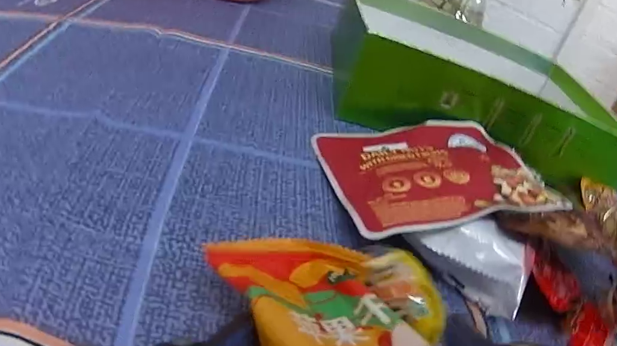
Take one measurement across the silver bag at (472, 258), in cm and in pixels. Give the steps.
Actual size ≈ 3.6 cm
Opposite edges: (453, 283), (497, 226)
Apparent size = √((497 - 453)² + (283 - 226)²) = 72 px
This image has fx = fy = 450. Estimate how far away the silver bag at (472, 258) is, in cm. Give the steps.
Depth = focal length · actual size / apparent size = 450 · 3.6 / 72 = 22.5 cm
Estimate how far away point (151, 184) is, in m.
0.20
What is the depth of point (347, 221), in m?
0.23
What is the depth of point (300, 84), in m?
0.34
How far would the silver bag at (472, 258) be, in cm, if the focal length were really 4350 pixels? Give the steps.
Depth = focal length · actual size / apparent size = 4350 · 3.6 / 72 = 217.5 cm
